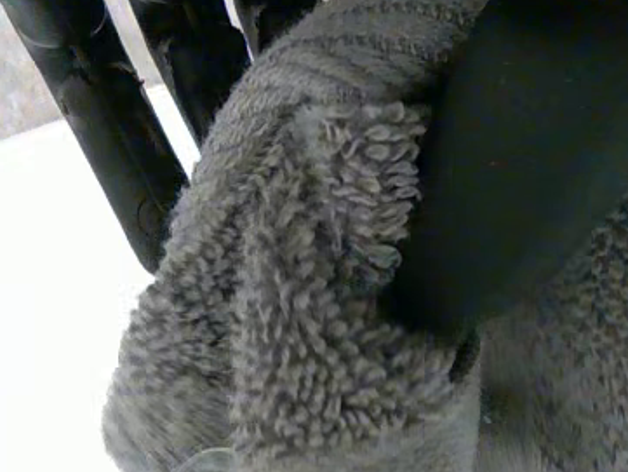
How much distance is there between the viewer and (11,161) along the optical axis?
2.059ft

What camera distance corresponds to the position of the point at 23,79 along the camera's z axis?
27.35 inches

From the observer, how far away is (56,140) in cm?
65.3

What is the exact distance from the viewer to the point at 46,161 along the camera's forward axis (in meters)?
0.608
